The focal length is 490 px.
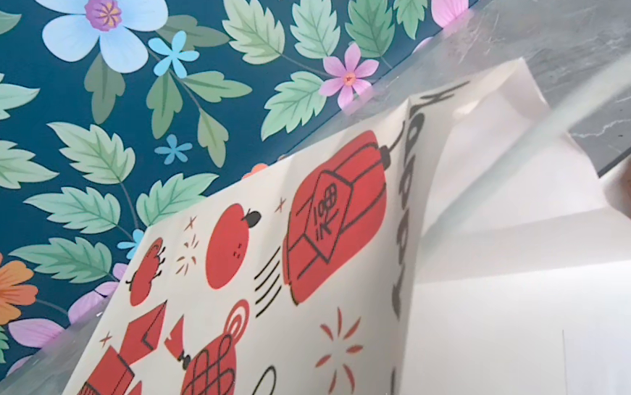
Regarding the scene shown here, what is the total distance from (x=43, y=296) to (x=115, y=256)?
0.229 feet

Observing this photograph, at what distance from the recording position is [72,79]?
1.344 feet

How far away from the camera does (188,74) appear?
43.2 centimetres

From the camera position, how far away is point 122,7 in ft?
1.281

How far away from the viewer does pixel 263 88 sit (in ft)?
1.499

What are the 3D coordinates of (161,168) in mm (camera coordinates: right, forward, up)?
(-135, 474, 27)

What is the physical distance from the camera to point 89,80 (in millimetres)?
414

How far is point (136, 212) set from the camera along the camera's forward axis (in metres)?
0.492

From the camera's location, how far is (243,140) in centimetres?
47.9

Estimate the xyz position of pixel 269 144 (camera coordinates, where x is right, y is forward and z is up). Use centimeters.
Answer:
(-4.2, 48.9, 5.0)

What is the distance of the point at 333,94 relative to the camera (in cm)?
47.8

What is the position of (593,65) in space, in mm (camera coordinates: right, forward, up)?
(207, 325, 91)

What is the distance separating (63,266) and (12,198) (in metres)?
0.079

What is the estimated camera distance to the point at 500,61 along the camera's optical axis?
1.253 ft
